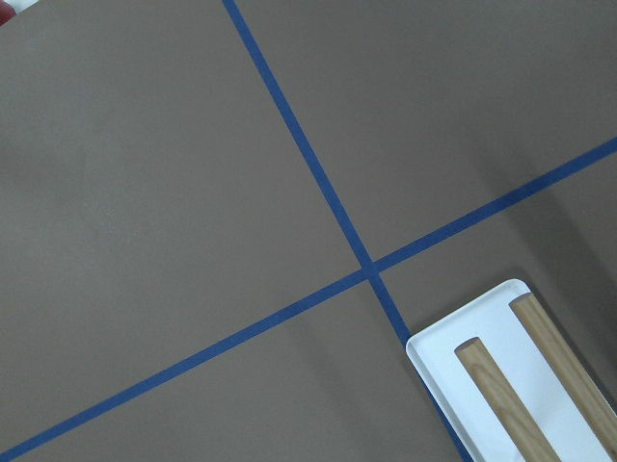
[INFO] d_depth(pixel x=92, y=145, pixel x=505, y=140): 71 mm
[INFO] pixel x=335, y=343 distance from lens: 372 mm
[INFO] pixel x=540, y=78 distance from viewpoint: 360 mm
